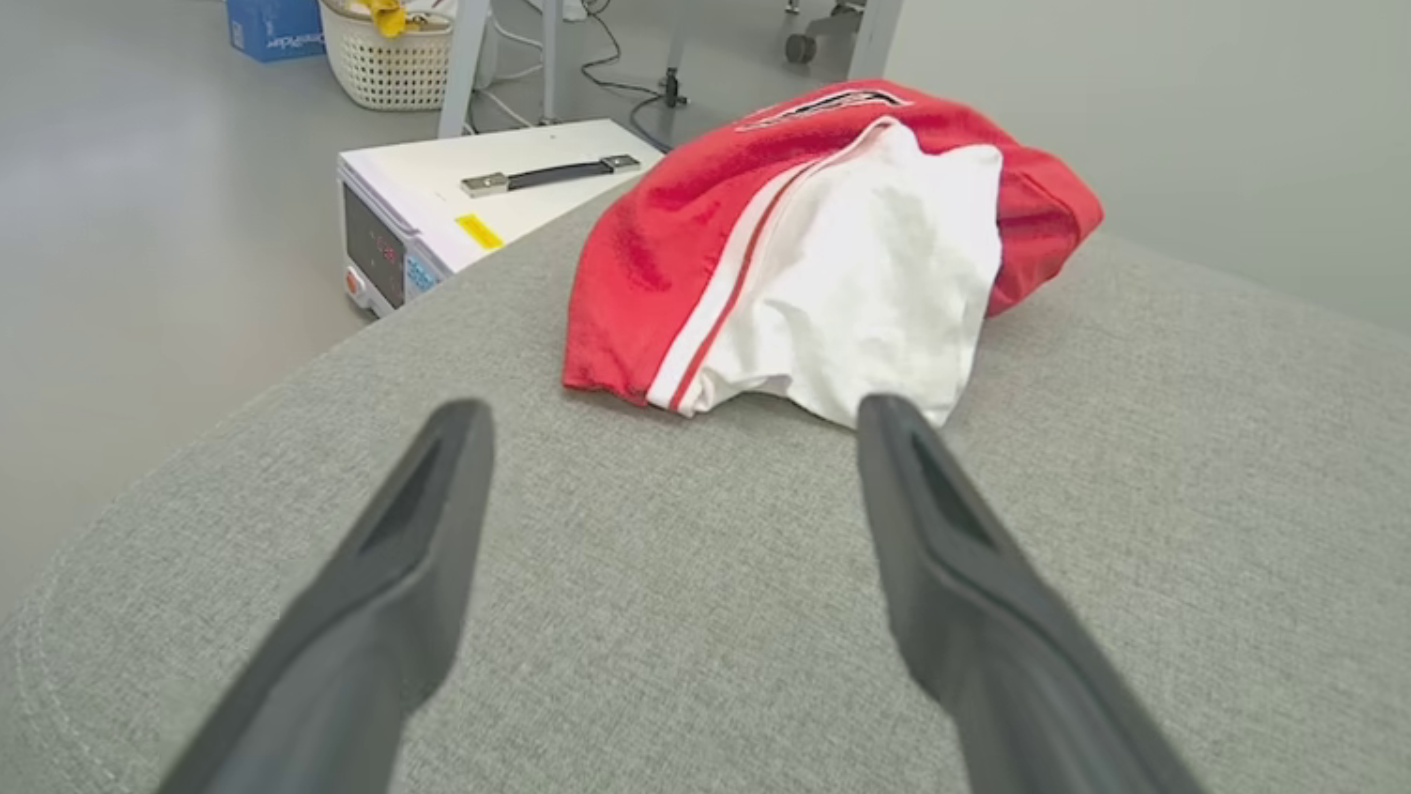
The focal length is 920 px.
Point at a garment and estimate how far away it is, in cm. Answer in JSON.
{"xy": [811, 256], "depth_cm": 29.5}
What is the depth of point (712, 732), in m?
0.216
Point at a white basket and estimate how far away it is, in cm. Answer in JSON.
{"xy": [393, 68], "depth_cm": 128.7}
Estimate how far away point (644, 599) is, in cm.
24.2
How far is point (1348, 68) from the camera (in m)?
0.568
